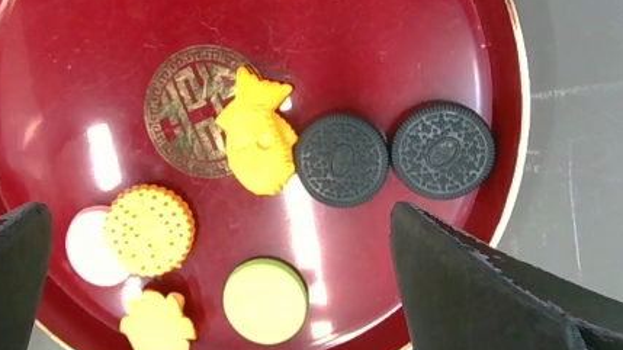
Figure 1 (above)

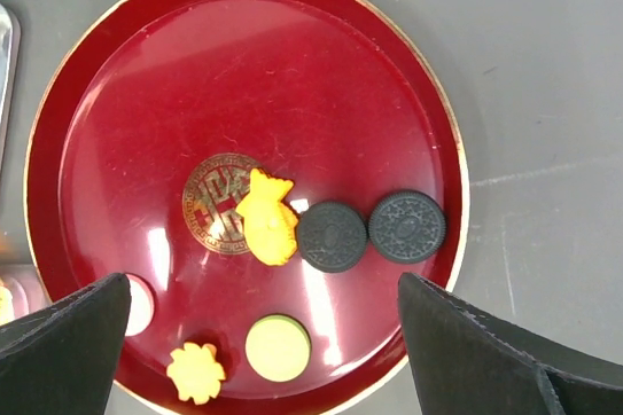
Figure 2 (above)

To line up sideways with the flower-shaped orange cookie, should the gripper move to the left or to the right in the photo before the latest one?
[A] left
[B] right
[A]
